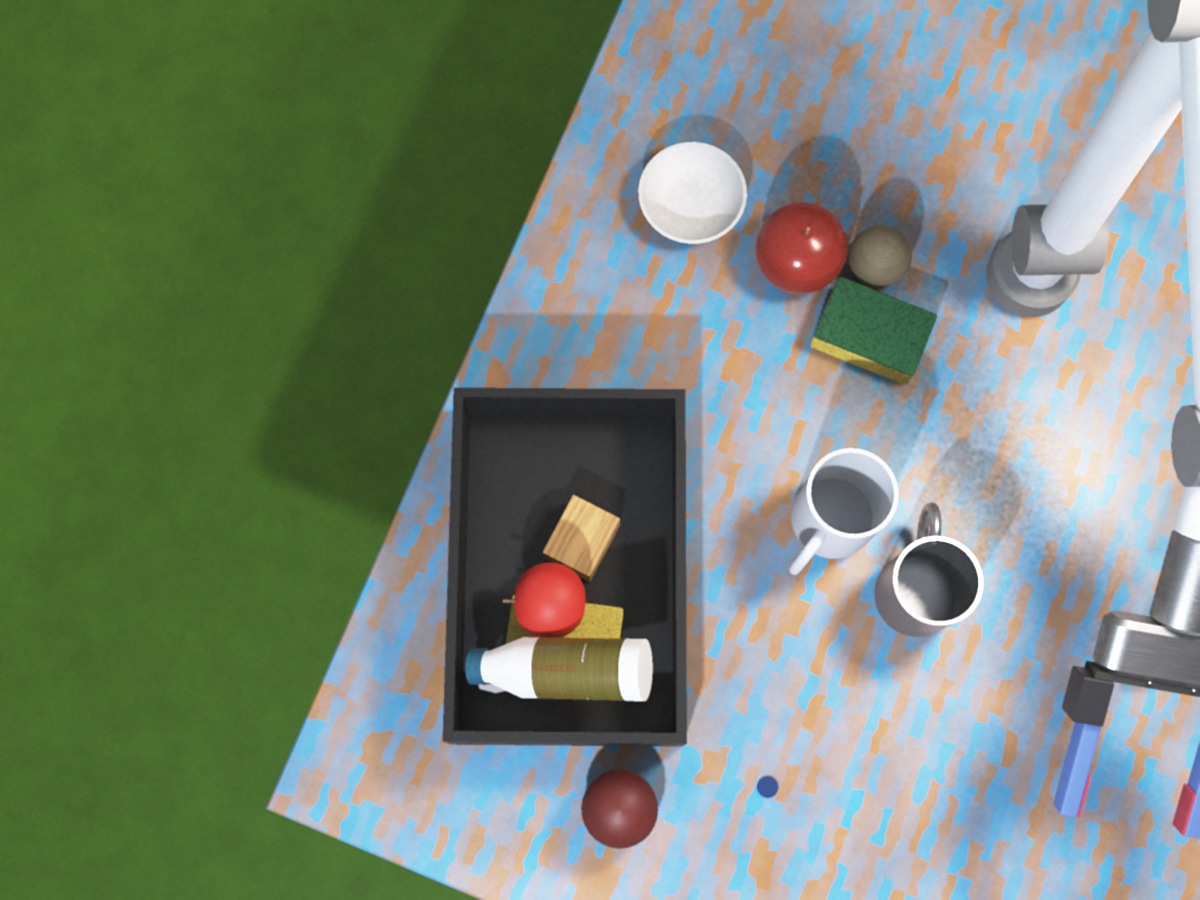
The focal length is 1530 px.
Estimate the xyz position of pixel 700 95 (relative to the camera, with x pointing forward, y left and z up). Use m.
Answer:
(1.456, -0.096, 0.338)

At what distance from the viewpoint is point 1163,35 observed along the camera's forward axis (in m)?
0.98

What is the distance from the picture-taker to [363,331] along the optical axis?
7.563ft

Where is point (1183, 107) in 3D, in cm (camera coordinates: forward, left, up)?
(101.0, -38.6, 22.7)

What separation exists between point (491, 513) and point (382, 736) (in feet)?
0.71

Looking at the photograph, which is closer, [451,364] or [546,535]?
[546,535]

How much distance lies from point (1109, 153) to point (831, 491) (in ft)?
1.26

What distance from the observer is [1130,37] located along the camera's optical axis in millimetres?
1467

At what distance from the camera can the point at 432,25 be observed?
2.42 meters

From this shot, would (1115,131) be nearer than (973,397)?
Yes

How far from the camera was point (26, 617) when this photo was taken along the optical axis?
2211 millimetres

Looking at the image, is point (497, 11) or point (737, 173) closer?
point (737, 173)

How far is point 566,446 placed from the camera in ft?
4.52

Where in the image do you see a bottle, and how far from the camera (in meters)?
(566, 668), 1.225 meters

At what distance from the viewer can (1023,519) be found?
53.66 inches

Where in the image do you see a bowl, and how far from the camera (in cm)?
(692, 192), 143.0 cm

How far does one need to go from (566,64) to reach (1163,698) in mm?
1459

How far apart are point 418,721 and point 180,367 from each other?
3.728 feet

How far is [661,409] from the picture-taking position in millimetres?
1349
